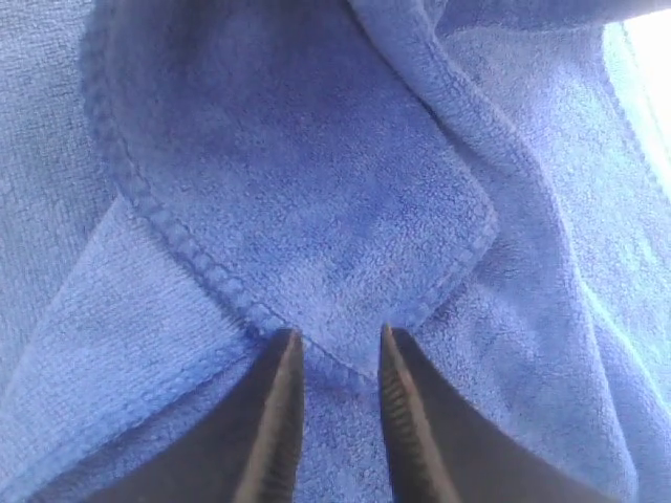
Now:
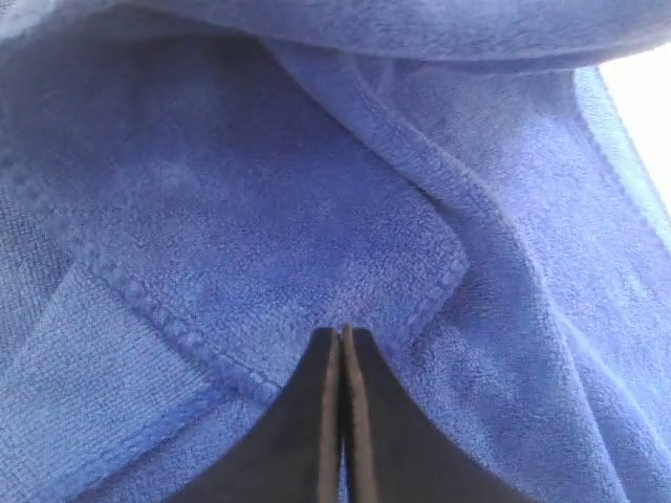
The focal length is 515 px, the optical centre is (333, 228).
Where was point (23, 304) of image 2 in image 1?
[59, 243]
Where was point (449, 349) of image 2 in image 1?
[473, 306]
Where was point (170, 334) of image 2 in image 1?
[211, 280]
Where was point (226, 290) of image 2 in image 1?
[264, 239]
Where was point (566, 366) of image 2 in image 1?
[587, 325]
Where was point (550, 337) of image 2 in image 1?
[574, 298]
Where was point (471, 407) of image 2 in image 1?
[490, 361]
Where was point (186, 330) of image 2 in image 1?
[226, 277]
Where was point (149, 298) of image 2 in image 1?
[192, 242]
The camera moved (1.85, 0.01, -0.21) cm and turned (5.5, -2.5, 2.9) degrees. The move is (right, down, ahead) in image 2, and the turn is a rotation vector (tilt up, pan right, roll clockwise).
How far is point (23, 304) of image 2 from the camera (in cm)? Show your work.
In image 1: (59, 243)
Lens distortion: small
Without the rotation = (59, 243) rotated by (-5.5, 2.5, -2.9) degrees = (87, 305)
Shift in x = 87 - 23 = 64 px
Pixels from centre = 87 - 333 = -246 px
Depth = (focal length * move right - pixels from centre * move ahead) / shift = (515 * 1.85 - (-246) * (-0.21)) / 64 = (952.75 - 51.66) / 64 = 901.09 / 64 = 14.1 cm
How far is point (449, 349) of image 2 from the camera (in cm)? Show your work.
In image 1: (473, 306)
Lens distortion: small
Without the rotation = (473, 306) rotated by (-5.5, 2.5, -2.9) degrees = (506, 351)
Shift in x = 506 - 449 = 57 px
Pixels from centre = 506 - 333 = 173 px
Depth = (focal length * move right - pixels from centre * move ahead) / shift = (515 * 1.85 - 173 * (-0.21)) / 57 = (952.75 - (-36.33)) / 57 = 989.08 / 57 = 17.4 cm
